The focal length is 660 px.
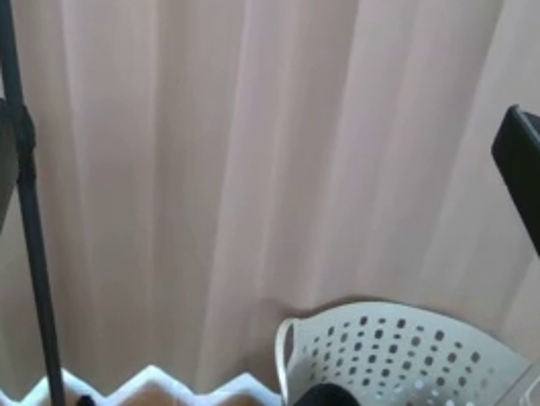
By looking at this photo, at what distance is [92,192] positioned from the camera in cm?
98.7

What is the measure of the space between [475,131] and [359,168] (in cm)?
17.5

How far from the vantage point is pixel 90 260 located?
107.8cm

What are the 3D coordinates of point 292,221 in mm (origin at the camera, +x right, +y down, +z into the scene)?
(35, 29, 1102)

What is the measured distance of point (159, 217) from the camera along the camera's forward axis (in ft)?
3.678

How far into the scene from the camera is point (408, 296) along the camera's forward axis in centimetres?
124.3

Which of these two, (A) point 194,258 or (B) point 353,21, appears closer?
(B) point 353,21

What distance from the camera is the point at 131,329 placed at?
1.277 metres

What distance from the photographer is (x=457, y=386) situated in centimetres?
128.1

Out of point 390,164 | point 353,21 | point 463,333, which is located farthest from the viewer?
point 463,333

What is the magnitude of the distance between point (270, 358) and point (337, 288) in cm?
24.2

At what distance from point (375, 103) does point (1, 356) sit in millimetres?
841

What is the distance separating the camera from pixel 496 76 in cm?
92.7

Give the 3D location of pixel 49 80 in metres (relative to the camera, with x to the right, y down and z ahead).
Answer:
(-0.299, -0.166, 0.867)

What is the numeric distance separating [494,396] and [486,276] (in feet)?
0.689

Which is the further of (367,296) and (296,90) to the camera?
(367,296)

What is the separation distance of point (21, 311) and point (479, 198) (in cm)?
81.8

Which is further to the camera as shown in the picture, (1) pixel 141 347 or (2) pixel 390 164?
(1) pixel 141 347

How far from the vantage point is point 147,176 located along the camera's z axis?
3.467ft

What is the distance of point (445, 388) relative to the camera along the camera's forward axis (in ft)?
4.275

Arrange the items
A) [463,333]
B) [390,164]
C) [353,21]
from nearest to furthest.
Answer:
1. [353,21]
2. [390,164]
3. [463,333]

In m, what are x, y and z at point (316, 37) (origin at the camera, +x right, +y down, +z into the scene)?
(0.061, -0.219, 0.872)

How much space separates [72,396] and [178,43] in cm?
82.6
